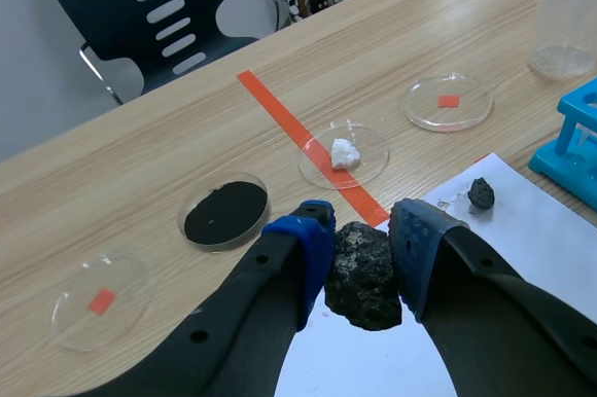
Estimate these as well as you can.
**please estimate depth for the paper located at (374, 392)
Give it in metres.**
~0.26m

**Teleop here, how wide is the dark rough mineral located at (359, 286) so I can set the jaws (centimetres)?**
~2cm

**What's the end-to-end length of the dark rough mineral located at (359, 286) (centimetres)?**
~4cm

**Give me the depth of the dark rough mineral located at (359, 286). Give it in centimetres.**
~14cm

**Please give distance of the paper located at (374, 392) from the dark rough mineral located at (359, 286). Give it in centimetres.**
~15cm

